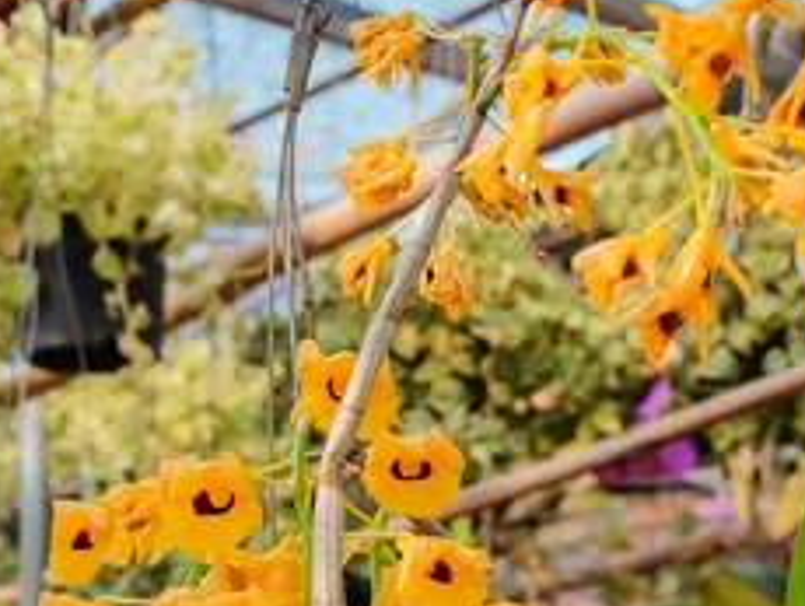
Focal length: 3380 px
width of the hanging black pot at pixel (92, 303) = 0.4 feet.
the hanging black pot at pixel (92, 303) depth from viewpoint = 10.2 feet.
